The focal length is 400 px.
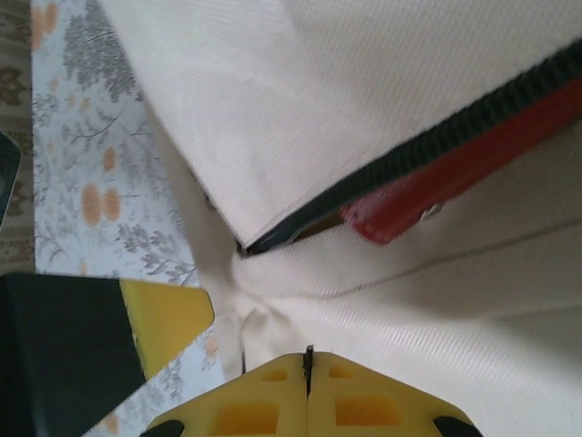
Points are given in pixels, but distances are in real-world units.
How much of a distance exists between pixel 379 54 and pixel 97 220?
356 mm

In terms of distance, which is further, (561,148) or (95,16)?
(95,16)

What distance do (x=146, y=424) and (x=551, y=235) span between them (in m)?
0.350

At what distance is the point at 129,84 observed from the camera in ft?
1.052

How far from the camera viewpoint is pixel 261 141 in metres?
0.096

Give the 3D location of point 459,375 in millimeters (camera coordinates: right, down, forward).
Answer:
(47, 44, 109)

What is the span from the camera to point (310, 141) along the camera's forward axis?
0.084m

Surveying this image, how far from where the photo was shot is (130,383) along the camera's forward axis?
0.128 m

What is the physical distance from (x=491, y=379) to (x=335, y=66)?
0.090m

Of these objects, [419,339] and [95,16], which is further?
[95,16]

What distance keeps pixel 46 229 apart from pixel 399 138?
1.567 ft

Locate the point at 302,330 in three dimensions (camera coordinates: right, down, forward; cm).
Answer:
(0.4, 4.2, 14.9)

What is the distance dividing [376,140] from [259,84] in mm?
32

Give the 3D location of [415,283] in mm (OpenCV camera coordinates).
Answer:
(34, 18, 109)

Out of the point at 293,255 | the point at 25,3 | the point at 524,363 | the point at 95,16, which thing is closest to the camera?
the point at 524,363

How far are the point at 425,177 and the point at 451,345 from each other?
5.4 centimetres

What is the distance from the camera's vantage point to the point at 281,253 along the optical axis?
12.5cm

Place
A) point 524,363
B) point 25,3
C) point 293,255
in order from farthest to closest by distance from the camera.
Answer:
point 25,3
point 293,255
point 524,363

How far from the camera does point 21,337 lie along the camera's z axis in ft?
0.391

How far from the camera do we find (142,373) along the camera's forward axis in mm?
130

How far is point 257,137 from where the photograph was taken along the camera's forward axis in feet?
0.317

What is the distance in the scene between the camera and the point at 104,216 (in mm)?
357

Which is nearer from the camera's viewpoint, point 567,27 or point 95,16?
point 567,27
